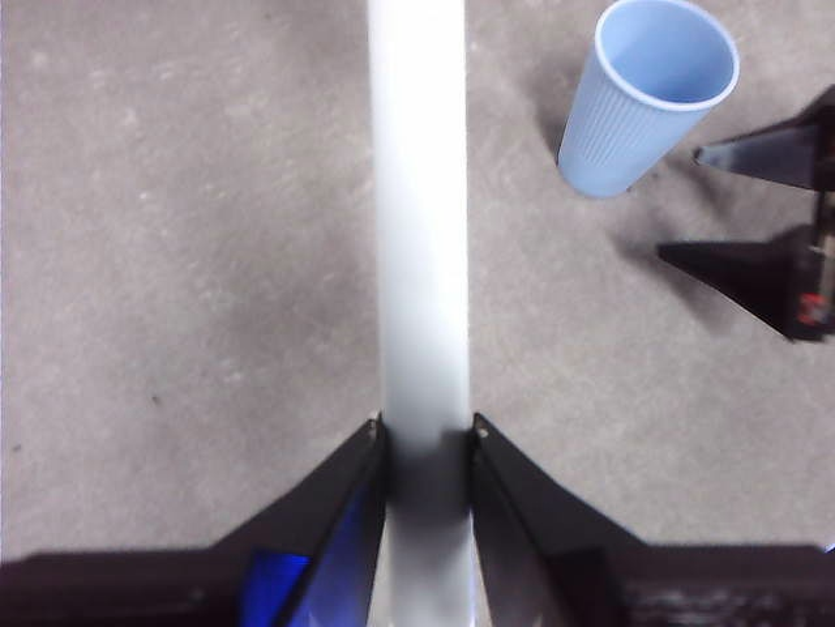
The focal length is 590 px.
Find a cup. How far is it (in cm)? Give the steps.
Position in the image: (662, 64)
Opposite edges: (592, 48), (679, 140)
Apparent size = sqrt((679 - 592)^2 + (140 - 48)^2) = 127 px
Actual size: about 7.3 cm
Distance from the camera = focal length * actual size / apparent size = 590 * 7.3 / 127 = 33.9 cm
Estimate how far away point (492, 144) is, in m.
0.426
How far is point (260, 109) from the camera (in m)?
0.415
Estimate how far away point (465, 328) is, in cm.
11.8
